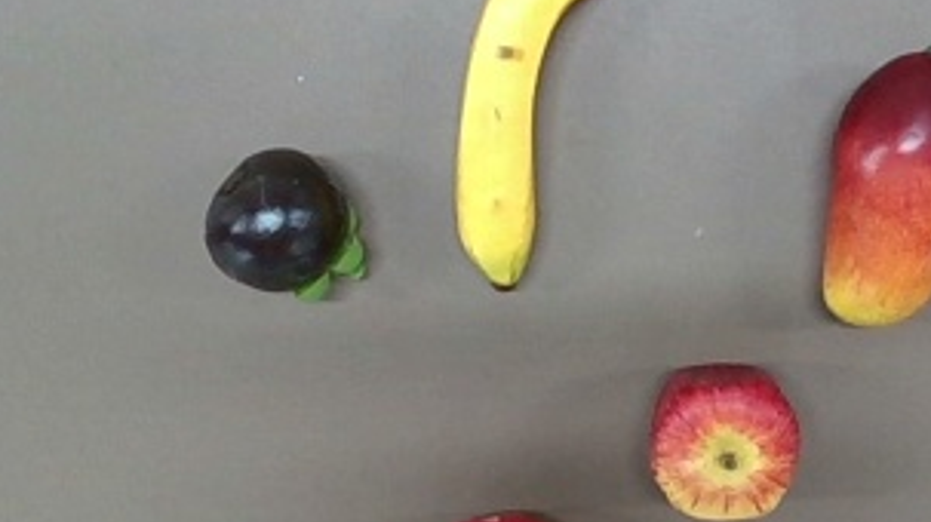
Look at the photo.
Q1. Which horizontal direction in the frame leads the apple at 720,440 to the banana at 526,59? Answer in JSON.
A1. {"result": "left"}

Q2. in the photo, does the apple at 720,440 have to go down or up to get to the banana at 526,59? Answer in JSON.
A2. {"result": "up"}

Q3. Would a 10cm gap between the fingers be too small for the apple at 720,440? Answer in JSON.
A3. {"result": false}

